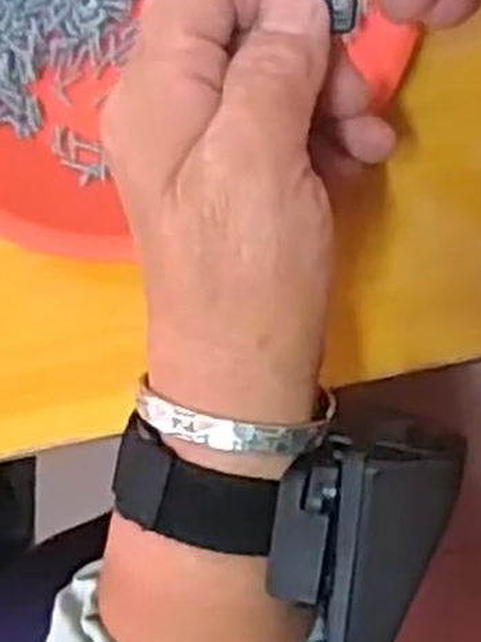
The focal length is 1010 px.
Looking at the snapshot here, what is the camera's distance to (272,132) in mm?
234

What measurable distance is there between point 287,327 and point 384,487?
46 mm

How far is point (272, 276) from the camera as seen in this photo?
237 mm

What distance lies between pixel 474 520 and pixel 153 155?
624mm

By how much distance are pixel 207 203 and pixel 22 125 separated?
15.9 centimetres

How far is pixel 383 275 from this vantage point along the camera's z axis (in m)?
0.342

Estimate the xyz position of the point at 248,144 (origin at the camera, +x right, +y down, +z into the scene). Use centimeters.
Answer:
(0.2, -4.0, 23.2)

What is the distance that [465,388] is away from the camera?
2.631 feet

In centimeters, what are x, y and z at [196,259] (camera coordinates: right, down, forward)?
(-1.0, -1.4, 23.8)

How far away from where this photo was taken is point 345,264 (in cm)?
34.0

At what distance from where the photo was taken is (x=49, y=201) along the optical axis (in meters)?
0.364

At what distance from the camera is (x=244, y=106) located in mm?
239

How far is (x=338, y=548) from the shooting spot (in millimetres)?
249

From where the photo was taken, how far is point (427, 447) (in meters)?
0.246

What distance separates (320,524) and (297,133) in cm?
9.6

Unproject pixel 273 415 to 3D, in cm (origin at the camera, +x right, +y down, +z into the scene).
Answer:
(0.9, 2.4, 25.4)

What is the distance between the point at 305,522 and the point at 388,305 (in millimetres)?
111
